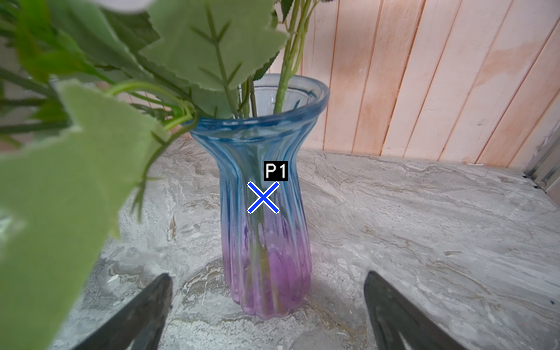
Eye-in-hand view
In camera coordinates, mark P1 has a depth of 6 inches.
